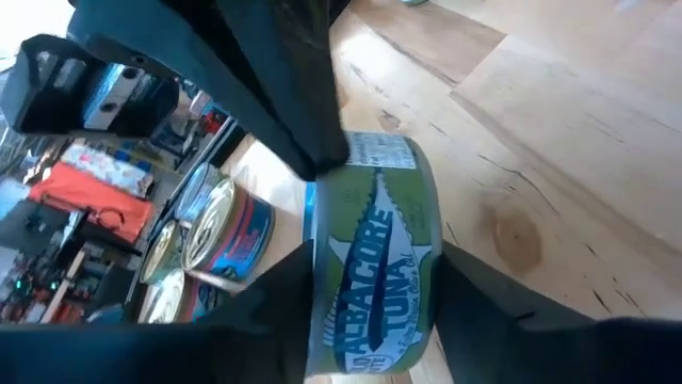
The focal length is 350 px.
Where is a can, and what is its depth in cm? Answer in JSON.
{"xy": [377, 236], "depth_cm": 8.7}
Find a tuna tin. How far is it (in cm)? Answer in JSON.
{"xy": [185, 299], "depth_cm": 26.3}
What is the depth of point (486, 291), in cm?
6.9
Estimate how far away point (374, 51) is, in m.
0.308
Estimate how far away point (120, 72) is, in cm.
12.6
